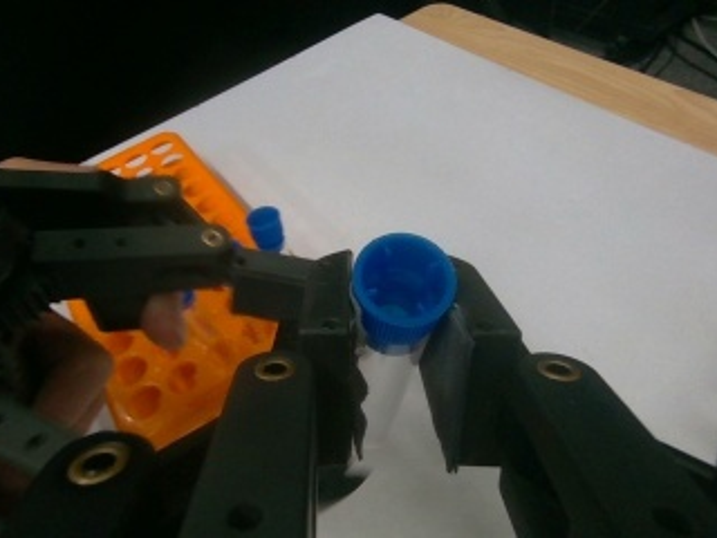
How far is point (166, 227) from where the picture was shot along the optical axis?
13.3cm

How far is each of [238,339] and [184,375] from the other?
0.03 metres

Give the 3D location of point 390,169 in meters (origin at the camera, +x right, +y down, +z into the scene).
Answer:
(0.027, -0.083, 0.408)

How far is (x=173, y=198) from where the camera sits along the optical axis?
14.0 centimetres

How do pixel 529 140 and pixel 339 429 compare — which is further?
pixel 529 140

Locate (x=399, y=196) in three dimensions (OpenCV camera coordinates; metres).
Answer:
(0.032, -0.057, 0.387)

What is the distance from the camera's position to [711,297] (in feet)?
0.98

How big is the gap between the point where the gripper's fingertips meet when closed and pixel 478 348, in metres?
0.04

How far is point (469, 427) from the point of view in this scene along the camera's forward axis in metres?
0.08

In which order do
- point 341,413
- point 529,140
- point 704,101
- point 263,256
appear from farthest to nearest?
point 704,101 → point 529,140 → point 263,256 → point 341,413

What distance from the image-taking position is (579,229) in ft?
1.13

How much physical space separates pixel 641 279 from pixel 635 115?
0.673ft

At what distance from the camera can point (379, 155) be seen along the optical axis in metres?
0.42

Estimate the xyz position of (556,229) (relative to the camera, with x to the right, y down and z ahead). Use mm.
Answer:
(138, -27, 346)

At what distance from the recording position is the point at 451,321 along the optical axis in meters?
0.08

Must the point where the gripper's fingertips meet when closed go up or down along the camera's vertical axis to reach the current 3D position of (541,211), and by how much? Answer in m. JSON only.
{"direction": "up", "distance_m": 0.048}

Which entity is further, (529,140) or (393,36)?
(393,36)

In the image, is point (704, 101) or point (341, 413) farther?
point (704, 101)

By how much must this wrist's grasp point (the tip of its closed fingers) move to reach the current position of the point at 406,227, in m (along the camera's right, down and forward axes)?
(0.031, -0.037, 0.251)

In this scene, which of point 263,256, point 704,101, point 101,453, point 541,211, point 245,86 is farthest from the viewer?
point 245,86

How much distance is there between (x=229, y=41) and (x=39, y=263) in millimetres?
795

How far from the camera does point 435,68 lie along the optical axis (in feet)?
1.62

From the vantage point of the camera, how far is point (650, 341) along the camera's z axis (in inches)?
11.25

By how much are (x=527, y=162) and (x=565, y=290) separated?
12.5cm

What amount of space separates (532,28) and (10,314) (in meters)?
1.68

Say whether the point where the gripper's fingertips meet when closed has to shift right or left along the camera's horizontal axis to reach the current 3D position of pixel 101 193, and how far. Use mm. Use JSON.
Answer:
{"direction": "left", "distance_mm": 77}

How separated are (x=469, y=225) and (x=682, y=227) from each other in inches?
5.48
